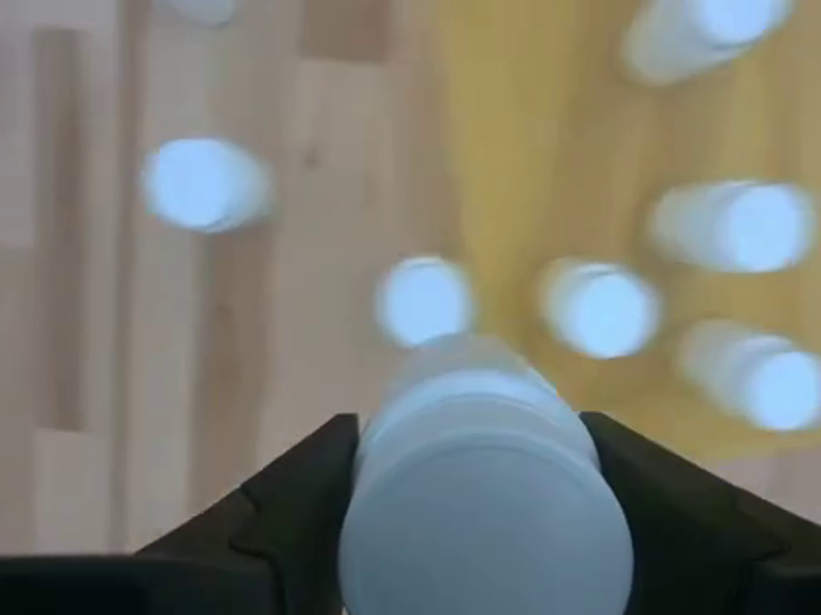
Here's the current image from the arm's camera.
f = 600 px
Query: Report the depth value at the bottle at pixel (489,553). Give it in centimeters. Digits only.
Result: 7.2
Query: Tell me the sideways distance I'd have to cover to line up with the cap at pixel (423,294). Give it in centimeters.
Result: 0.7 to the left
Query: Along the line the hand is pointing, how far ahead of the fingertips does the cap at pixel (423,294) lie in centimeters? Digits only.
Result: 14.0
